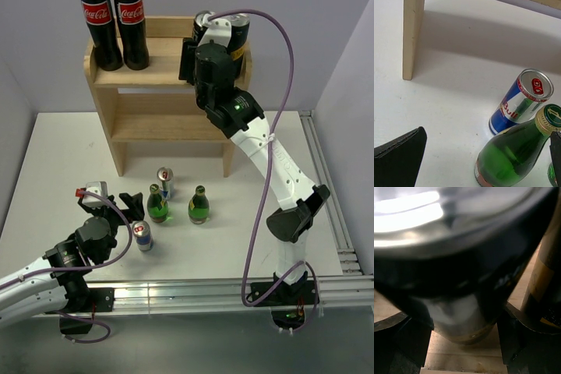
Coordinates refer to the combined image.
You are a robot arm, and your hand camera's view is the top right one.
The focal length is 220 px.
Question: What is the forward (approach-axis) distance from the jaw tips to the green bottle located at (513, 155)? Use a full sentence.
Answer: Depth-wise, along the approach, the green bottle located at (513, 155) lies in front of the fingers by 35 mm.

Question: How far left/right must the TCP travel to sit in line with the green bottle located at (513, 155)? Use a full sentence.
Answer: The lateral move that lines the hand up with the green bottle located at (513, 155) is 25 mm right.

